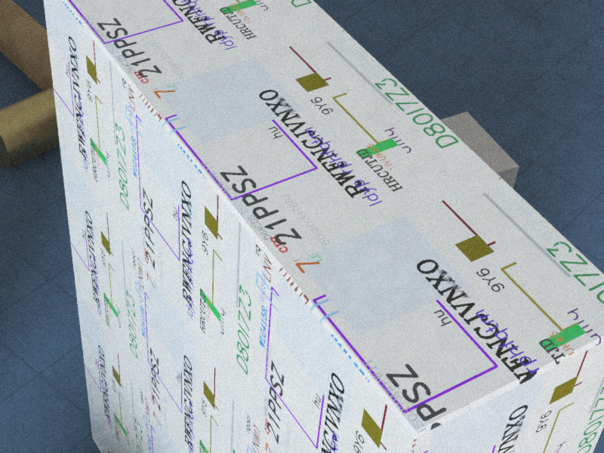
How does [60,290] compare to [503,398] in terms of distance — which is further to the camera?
[60,290]

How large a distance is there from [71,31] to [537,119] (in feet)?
1.20

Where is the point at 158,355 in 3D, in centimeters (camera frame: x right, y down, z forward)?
(-4.1, 3.7, 32.2)

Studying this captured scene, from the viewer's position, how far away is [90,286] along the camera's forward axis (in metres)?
0.36

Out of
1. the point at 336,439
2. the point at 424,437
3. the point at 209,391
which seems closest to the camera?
the point at 424,437

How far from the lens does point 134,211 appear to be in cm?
29.6

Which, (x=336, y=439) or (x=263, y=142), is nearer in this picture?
(x=336, y=439)

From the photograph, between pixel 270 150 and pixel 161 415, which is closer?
pixel 270 150

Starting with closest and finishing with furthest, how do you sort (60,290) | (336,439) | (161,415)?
(336,439), (161,415), (60,290)

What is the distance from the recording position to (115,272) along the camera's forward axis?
1.089 feet

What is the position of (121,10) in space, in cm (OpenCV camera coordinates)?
(-4.6, -5.4, 28.6)

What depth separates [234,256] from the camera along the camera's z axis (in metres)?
0.24

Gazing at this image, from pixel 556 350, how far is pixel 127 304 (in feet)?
0.50

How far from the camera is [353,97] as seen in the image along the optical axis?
0.27m

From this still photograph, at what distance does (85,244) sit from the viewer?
35.1 centimetres

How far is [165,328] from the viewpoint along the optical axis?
1.008 ft

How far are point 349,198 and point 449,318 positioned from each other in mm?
38

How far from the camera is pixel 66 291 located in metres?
0.50

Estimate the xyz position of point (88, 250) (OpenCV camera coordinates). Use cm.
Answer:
(-6.6, 0.7, 35.0)

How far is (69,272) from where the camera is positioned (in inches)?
19.90

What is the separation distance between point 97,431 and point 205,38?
0.20 meters

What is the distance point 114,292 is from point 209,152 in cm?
10.5

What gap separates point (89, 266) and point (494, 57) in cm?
35.4
